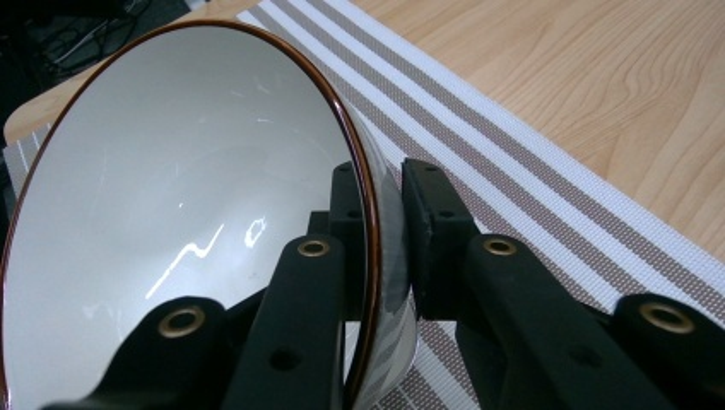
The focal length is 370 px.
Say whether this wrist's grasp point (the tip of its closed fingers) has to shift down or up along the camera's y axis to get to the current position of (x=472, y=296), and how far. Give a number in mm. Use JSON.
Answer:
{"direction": "down", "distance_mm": 24}

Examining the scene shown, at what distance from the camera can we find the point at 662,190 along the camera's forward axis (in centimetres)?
20.7

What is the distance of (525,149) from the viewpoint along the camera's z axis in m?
0.232

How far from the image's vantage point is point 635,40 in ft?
0.863

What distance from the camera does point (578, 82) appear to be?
9.88 inches

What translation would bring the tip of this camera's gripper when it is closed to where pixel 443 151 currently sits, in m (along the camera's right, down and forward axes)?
(0.047, -0.030, 0.131)

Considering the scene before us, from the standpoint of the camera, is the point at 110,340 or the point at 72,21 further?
the point at 72,21

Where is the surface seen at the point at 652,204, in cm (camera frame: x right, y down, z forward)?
(16.1, -0.1, 20.4)

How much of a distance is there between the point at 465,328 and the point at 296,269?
40 mm

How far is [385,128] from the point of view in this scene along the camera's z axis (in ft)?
0.835

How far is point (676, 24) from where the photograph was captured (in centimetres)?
26.5

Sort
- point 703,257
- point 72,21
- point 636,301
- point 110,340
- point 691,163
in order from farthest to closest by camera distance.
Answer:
1. point 72,21
2. point 691,163
3. point 703,257
4. point 110,340
5. point 636,301

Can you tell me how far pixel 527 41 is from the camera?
0.276 m

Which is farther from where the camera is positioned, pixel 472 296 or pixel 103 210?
pixel 103 210

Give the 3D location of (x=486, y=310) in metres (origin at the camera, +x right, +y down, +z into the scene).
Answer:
(0.022, 0.019, 0.067)

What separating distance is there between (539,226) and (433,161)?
0.073 meters

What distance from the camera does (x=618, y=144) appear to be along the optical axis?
22.5cm

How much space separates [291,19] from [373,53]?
9.2 cm

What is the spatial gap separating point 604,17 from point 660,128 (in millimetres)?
108

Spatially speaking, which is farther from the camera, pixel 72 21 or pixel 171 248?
pixel 72 21

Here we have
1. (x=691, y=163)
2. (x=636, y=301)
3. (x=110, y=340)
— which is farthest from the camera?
(x=691, y=163)

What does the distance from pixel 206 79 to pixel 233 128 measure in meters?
0.026

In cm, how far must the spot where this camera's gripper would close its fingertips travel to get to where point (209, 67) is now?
8.7

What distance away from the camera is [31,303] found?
0.498ft

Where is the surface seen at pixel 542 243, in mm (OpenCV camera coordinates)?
(98, 21, 202)

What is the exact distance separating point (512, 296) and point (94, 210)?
0.604 ft

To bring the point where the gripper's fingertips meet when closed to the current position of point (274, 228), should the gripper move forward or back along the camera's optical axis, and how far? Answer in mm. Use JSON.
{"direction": "forward", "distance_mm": 71}
